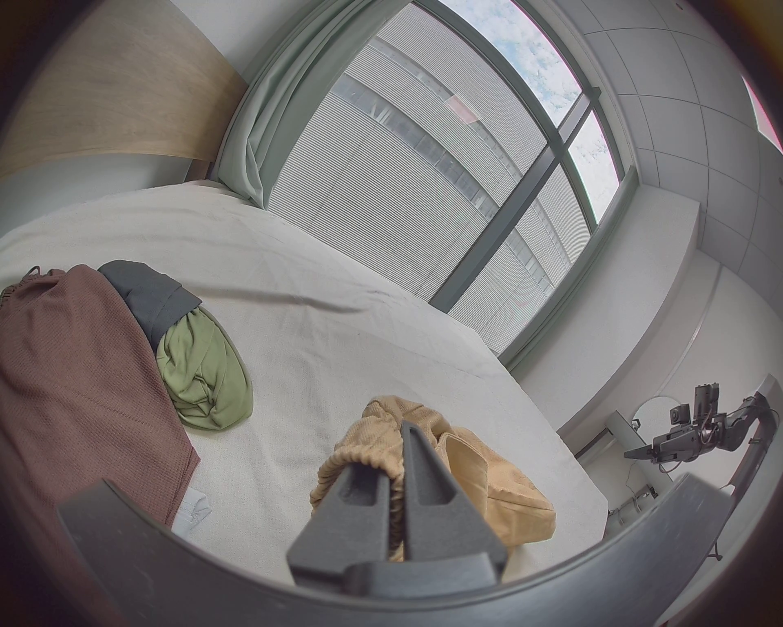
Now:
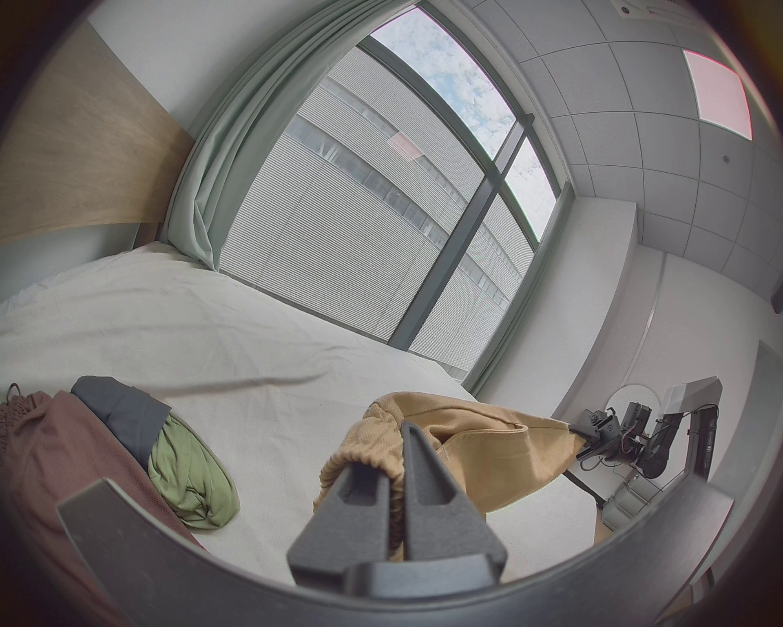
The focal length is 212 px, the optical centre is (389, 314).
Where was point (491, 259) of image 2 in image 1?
[541, 239]
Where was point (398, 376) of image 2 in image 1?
[435, 335]
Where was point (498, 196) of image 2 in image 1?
[559, 167]
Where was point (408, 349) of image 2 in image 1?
[447, 313]
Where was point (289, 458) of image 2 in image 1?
[318, 374]
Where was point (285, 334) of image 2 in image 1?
[328, 273]
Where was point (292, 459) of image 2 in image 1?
[321, 376]
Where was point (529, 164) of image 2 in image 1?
[594, 147]
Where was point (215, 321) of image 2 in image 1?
[260, 248]
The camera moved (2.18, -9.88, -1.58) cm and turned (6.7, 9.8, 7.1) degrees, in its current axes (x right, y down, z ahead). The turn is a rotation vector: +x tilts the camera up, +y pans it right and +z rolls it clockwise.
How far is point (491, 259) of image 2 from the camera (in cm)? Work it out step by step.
Same point in image 1: (541, 239)
Lens distortion: too large to triangulate
Estimated depth ≈ 174.0 cm
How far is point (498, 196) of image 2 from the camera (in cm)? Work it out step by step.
Same point in image 1: (559, 167)
Lens distortion: too large to triangulate
Estimated depth ≈ 156.6 cm
